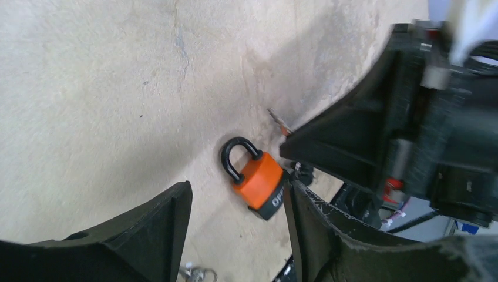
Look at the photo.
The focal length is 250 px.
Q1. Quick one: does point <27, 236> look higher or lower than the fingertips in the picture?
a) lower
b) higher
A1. a

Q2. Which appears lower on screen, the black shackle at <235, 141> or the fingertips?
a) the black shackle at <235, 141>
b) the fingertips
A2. b

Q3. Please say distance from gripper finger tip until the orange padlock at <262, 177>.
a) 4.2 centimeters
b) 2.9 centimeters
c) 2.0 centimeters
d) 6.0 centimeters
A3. d

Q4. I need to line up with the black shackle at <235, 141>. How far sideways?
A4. 0.6 centimeters to the left

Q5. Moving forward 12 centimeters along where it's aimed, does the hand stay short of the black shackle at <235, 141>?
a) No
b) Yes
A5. a

